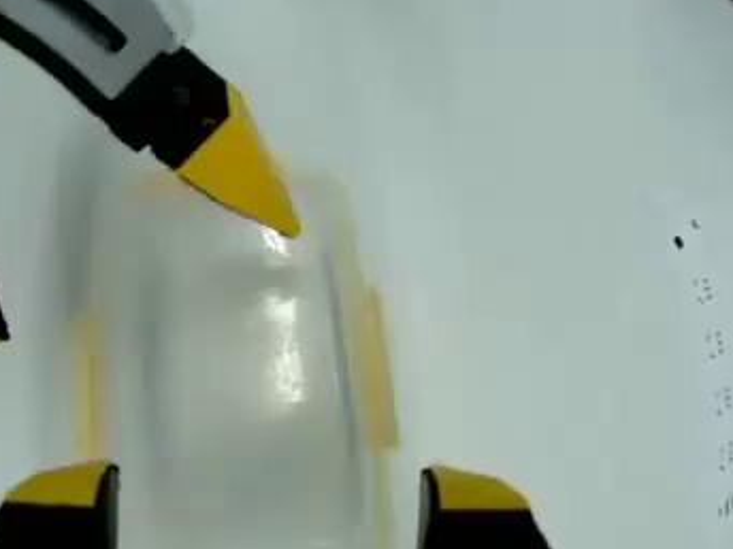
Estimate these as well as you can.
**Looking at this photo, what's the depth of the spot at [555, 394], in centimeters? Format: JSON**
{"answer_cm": 23.7}

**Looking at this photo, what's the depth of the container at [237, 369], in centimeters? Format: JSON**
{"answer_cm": 21.9}

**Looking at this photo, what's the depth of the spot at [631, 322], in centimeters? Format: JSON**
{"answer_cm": 25.9}

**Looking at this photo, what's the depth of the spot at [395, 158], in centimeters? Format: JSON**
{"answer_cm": 27.3}

